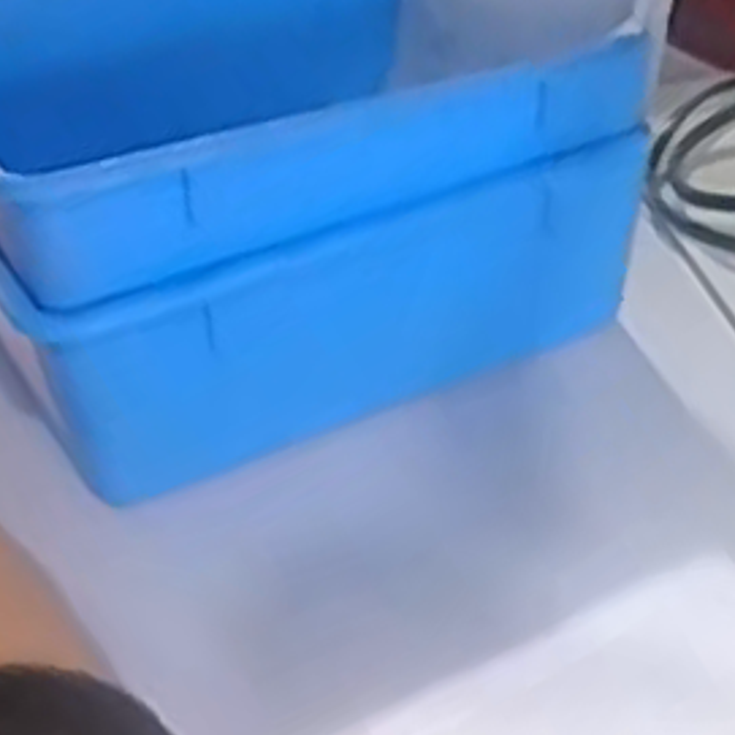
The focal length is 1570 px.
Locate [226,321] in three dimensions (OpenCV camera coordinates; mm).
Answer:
(-34, -11, 380)

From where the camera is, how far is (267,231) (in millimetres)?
373

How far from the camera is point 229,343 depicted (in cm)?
38.7

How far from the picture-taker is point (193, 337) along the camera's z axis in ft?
1.232

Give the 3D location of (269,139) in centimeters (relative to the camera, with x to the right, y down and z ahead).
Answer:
(-2.2, -5.2, 35.7)

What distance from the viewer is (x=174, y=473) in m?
0.405

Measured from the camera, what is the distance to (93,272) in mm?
359

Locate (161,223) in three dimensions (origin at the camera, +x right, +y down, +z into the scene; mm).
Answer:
(-47, -33, 355)

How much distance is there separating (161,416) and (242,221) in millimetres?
58

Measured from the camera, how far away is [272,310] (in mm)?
386

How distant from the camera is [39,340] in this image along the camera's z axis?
35.8 centimetres

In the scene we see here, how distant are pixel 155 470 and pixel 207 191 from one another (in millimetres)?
83

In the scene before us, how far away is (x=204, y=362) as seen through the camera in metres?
0.385

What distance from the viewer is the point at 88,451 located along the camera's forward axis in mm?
393

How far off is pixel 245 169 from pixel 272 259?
0.089ft
